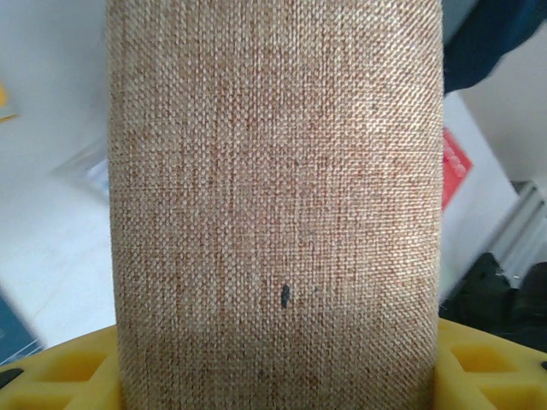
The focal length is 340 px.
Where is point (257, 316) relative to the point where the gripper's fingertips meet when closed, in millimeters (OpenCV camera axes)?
(-4, -16, -38)

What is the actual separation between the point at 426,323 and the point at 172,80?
62 millimetres

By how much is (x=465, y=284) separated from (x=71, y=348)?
1.617 feet

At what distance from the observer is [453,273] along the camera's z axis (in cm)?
45.7

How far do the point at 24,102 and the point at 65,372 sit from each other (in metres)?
0.292

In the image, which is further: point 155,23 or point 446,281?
point 446,281

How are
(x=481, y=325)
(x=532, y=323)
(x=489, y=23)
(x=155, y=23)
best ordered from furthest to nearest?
(x=481, y=325) → (x=532, y=323) → (x=489, y=23) → (x=155, y=23)

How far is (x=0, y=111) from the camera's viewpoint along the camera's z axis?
0.267 metres

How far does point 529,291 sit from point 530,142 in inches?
13.55

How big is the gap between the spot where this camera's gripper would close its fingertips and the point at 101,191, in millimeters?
250

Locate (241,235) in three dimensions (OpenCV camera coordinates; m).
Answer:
(-0.005, 0.005, 0.056)

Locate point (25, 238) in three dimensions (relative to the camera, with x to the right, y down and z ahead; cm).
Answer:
(-19.2, 2.6, 25.6)

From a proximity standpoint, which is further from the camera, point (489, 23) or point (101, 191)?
point (101, 191)

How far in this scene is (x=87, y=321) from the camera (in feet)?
0.859

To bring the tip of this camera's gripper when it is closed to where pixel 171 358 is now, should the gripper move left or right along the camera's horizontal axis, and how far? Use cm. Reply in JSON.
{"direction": "left", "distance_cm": 1.9}

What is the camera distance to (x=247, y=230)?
0.056 m

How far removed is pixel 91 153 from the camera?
0.291 metres

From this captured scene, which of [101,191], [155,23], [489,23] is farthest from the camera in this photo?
[101,191]

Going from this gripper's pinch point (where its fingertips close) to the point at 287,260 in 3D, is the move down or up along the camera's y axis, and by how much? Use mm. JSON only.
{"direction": "up", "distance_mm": 26}

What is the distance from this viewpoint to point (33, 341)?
23.9 centimetres

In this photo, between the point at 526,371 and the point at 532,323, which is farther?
the point at 532,323

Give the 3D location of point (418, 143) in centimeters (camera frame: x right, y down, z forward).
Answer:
(2.6, -1.1, 5.9)

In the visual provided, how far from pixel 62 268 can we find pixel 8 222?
5.3 centimetres

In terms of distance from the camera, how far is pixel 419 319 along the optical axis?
0.060m

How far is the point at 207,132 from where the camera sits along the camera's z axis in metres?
0.055

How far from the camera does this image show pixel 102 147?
0.973 ft

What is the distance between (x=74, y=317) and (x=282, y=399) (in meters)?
0.261
